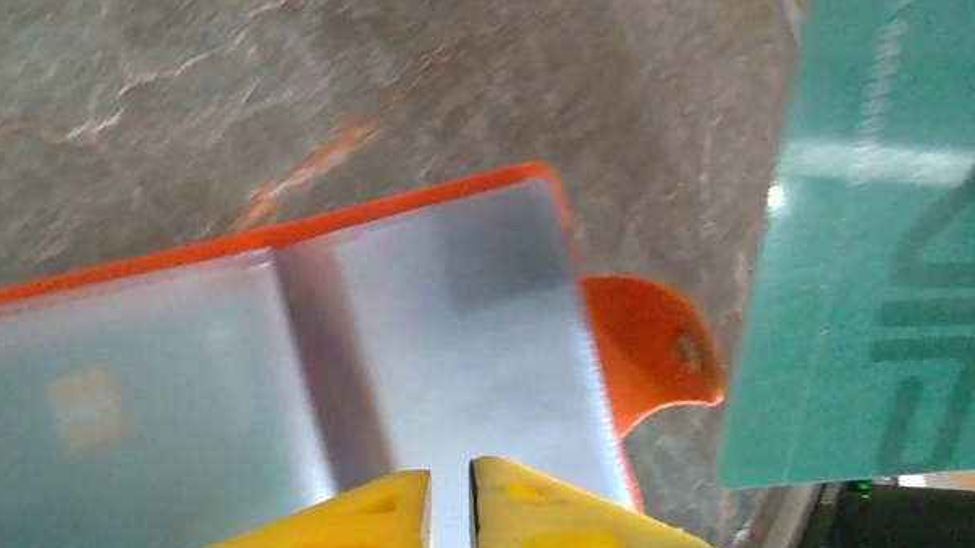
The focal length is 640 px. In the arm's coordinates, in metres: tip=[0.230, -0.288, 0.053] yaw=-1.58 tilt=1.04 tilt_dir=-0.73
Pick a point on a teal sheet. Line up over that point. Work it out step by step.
Teal sheet: at (872, 194)
Going straight down, the gripper lands at: (335, 482)
Offset right in the picture ~ 0.019 m
Offset up in the picture ~ 0.038 m
Picture right, in the arm's axes = (cos(yaw), sin(yaw)) = (cos(-1.58), sin(-1.58)) = (-0.009, -1.000)
Picture up, in the arm's axes = (-sin(yaw), cos(yaw)) = (1.000, -0.009)
Move = offset right * picture right + offset up * picture up = 0.019 * (-0.009, -1.000) + 0.038 * (1.000, -0.009) = (0.038, -0.019) m
New position = tip + move = (0.230, -0.288) + (0.038, -0.019) = (0.268, -0.307) m
Distance to move = sqrt(0.038**2 + (-0.019)**2) = 0.042 m
Lined up already (within 0.02 m)? 0.042 >= 0.02, so no
